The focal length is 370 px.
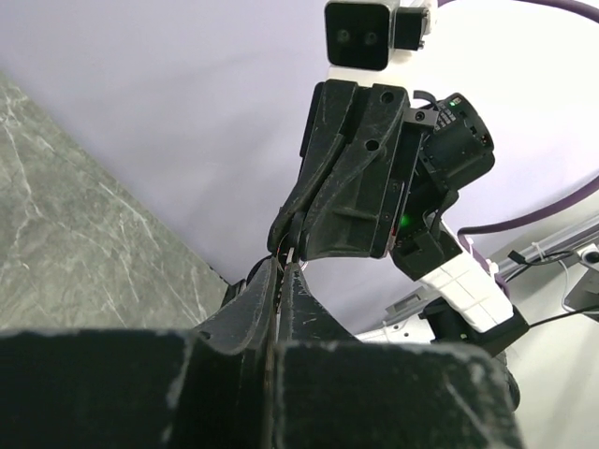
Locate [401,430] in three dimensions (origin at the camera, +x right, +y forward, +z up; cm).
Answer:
(0.8, 2.9, -1.6)

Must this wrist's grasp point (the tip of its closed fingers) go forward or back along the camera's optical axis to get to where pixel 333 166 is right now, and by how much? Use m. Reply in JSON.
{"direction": "forward", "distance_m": 0.043}

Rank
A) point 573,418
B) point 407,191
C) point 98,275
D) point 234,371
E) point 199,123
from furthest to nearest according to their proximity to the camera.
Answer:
point 573,418 → point 199,123 → point 98,275 → point 407,191 → point 234,371

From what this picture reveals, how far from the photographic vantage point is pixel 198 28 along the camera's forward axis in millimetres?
591

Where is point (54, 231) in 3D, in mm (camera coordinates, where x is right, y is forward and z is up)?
(-339, 504, -6)

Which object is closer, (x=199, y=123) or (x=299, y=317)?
(x=299, y=317)

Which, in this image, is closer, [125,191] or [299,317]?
[299,317]

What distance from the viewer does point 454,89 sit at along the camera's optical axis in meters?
0.627

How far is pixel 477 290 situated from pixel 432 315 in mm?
100

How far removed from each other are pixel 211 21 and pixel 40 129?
328mm

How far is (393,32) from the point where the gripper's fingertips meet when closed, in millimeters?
170

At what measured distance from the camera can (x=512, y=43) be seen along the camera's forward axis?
0.591 meters

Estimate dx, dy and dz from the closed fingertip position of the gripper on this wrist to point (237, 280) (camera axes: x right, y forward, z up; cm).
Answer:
(-12.9, 65.9, -10.0)

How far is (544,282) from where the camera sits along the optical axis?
74.1 centimetres

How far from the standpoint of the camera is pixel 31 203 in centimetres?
49.9

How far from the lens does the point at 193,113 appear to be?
65.4 cm

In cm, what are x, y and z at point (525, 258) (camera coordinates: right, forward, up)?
(44.3, 70.7, -6.2)

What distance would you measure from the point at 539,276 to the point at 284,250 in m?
0.763

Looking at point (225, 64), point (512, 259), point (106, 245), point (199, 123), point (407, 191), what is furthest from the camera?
point (512, 259)

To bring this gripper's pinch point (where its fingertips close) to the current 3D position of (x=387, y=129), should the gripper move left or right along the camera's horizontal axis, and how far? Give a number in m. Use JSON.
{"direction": "right", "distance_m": 0.055}

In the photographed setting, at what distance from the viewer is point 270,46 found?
599 mm

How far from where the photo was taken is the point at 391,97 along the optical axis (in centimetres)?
21.1

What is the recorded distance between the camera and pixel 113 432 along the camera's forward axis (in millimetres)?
29

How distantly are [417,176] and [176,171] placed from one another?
521mm

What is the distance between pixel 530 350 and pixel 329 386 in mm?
1275

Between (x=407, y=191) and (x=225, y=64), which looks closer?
(x=407, y=191)

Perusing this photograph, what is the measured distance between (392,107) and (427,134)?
0.037m
